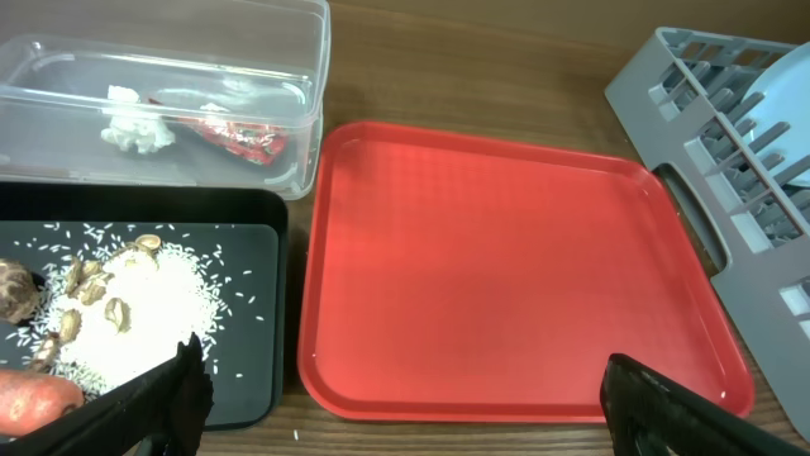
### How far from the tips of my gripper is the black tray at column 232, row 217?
309 mm

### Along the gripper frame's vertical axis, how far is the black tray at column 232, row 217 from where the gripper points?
down by 77 mm

